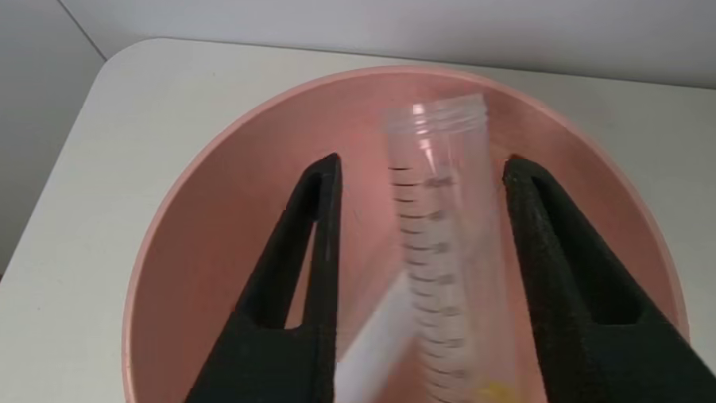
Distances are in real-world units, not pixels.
Distance, the spot at (653, 244) to the spot at (617, 224)?
1.3 centimeters
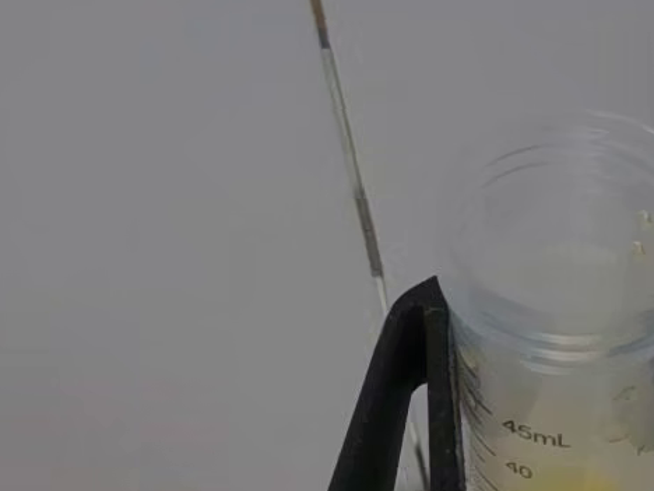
Distance, the tube at (568, 430) to the spot at (373, 322)?
32.6 centimeters
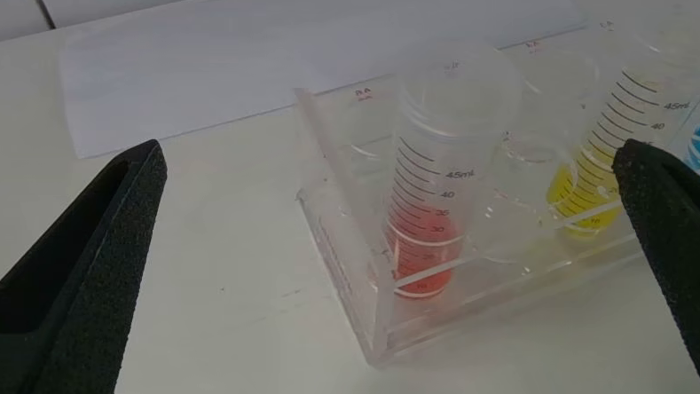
Distance, the red-pigment tube at (436, 171) to the spot at (538, 31)?
23.3 centimeters
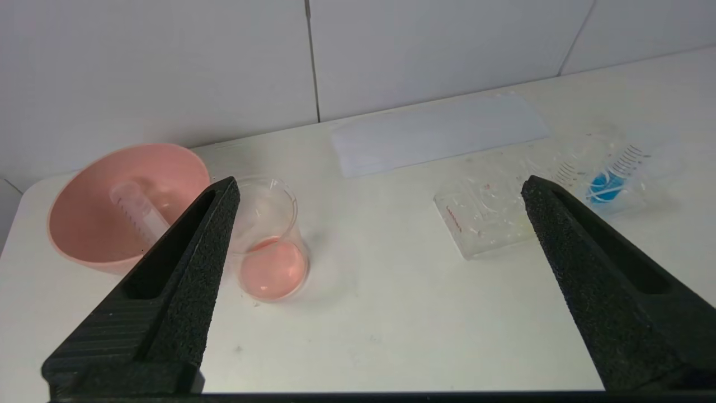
Distance, the spot at (96, 157) to the pink bowl at (84, 224)?
13.3 centimeters
